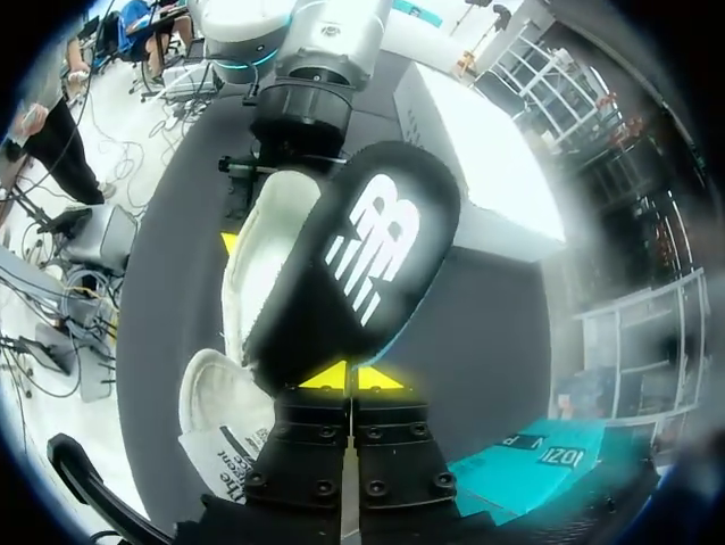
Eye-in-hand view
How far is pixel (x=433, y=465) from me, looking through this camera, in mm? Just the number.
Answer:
54
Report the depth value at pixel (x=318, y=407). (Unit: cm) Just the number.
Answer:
7
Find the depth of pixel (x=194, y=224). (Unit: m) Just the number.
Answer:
0.23
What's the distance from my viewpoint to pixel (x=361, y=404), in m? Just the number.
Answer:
0.08
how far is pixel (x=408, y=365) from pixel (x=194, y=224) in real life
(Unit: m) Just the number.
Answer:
0.30
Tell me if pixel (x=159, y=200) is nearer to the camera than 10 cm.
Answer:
No.
